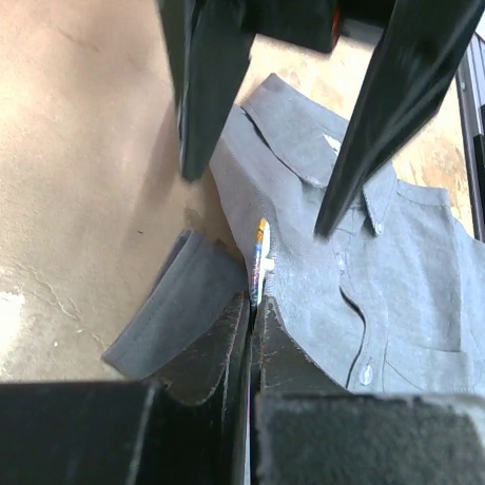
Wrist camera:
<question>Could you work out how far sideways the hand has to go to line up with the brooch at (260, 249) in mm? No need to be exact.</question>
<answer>right by 3mm</answer>
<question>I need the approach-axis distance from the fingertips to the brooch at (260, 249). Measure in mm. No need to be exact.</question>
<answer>9mm</answer>
